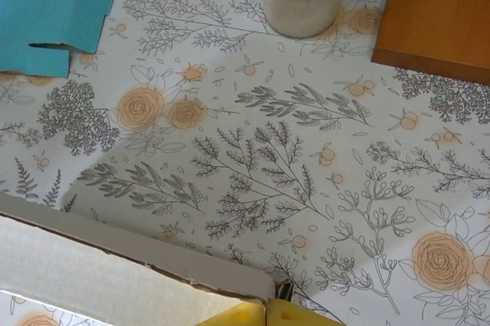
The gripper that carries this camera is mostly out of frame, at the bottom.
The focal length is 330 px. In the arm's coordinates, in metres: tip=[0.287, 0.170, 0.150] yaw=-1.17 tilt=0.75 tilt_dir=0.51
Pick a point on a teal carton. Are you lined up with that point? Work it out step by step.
Teal carton: at (47, 22)
Where the gripper would land if it went straight down: (284, 304)
Error right in the picture ≈ -0.200 m
Error up in the picture ≈ 0.240 m
Picture right, in the arm's axes = (cos(yaw), sin(yaw)) = (cos(-1.17), sin(-1.17)) = (0.390, -0.921)
Picture up, in the arm's axes = (-sin(yaw), cos(yaw)) = (0.921, 0.390)
Move = error right · picture right + error up · picture up = -0.200 · (0.390, -0.921) + 0.240 · (0.921, 0.390) = (0.143, 0.278) m
Target = tip + move = (0.287, 0.170) + (0.143, 0.278) = (0.430, 0.448) m
Length of the move = √(0.143² + 0.278²) = 0.313 m
Lined up (within 0.02 m)? 0.313 ≥ 0.02, so no
